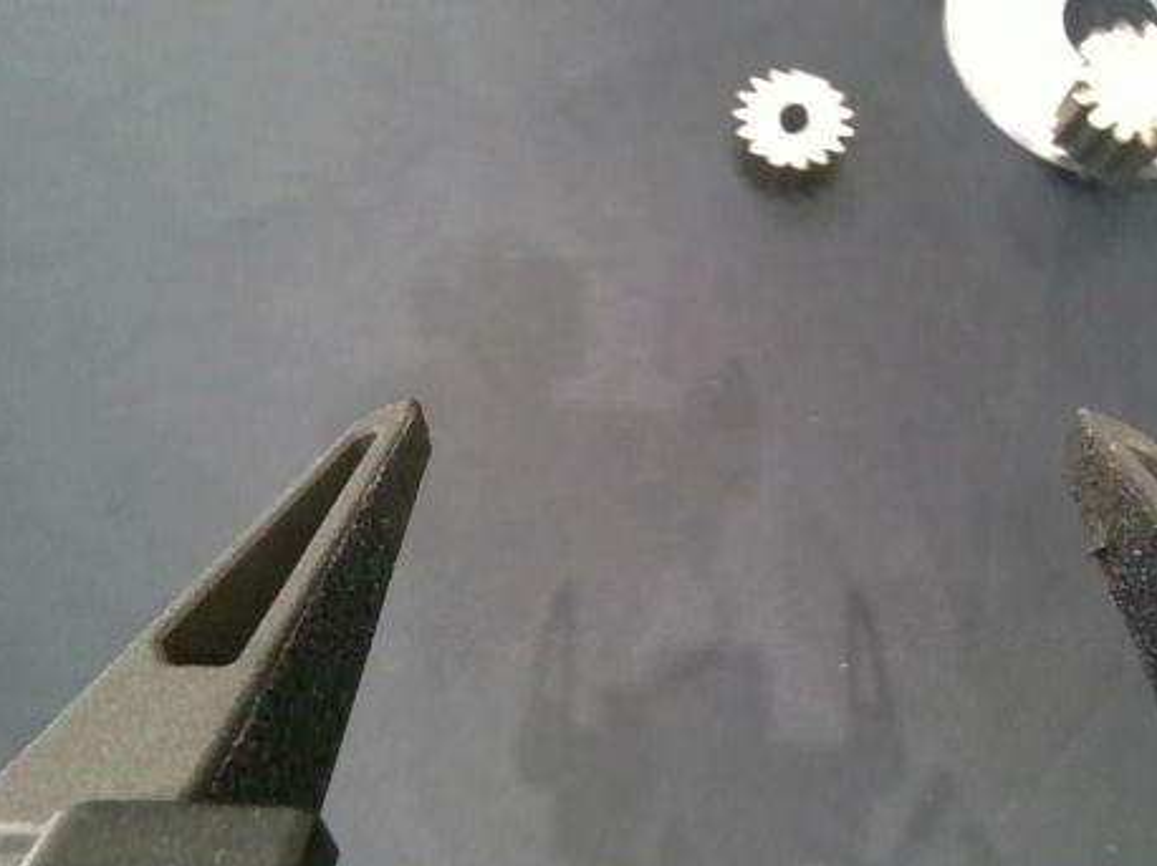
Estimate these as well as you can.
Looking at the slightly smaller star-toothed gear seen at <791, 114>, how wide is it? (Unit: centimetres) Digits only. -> 4.5
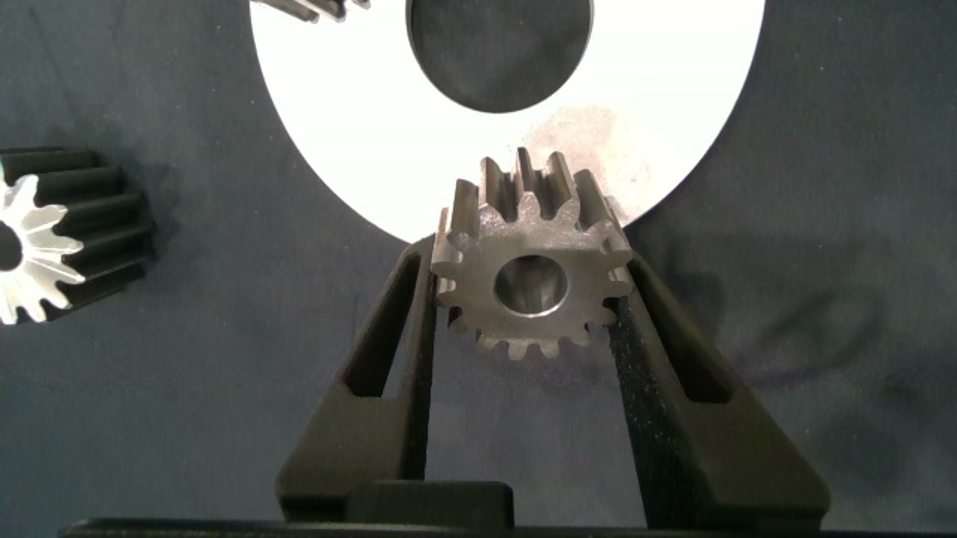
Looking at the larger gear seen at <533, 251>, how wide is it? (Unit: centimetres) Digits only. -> 4.0
